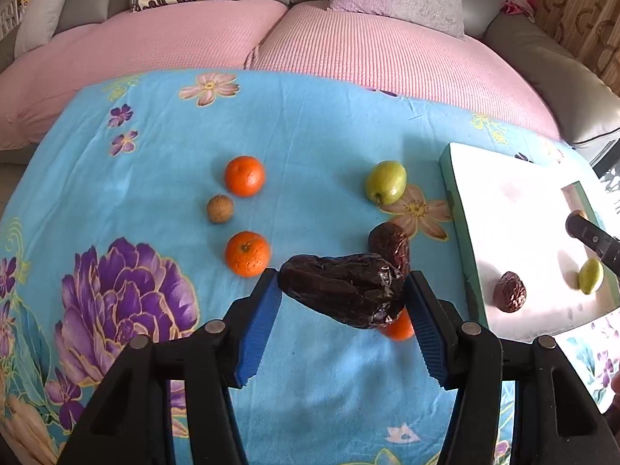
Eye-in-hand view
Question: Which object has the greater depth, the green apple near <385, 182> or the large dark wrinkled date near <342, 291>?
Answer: The green apple is deeper.

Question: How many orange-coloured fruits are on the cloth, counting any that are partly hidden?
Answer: Three

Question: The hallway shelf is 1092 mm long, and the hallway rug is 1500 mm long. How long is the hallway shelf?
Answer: The hallway shelf is 1092 mm long.

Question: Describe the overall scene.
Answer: A table covered with a floral cloth stands in front of a sofa with pink covers. Various fruits are spread out on it, and a gripper is holding a dark, wrinkled, shiny item.

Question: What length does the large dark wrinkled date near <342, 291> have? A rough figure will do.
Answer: Looks like 5cm.

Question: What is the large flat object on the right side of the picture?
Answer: It is a white rectangular tray with green sides.

